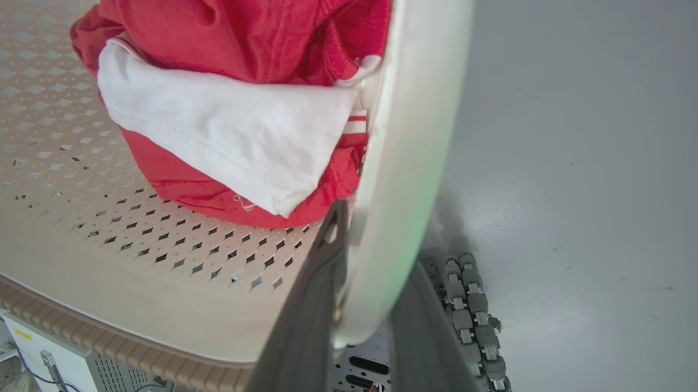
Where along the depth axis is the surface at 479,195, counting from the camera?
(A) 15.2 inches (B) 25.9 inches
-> (A)
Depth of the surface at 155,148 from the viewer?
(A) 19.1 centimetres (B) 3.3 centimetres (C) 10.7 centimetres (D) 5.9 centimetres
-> (A)
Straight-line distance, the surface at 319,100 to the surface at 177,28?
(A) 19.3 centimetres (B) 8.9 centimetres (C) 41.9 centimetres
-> (B)
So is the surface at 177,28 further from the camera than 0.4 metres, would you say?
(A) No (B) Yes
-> (A)
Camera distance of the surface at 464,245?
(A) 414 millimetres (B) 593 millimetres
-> (A)
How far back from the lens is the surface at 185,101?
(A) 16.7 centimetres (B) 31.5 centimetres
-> (A)
